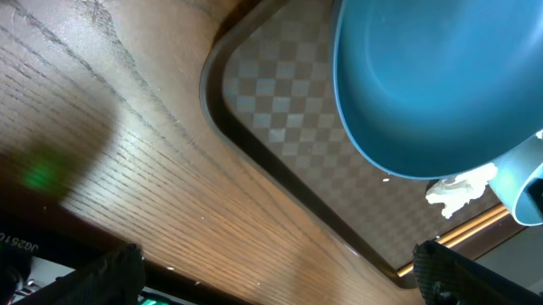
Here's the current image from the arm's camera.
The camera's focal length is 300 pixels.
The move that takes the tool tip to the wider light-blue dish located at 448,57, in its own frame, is one hundred twenty-nine millimetres to the right, forty-two millimetres up and one hundred fifty-seven millimetres forward.
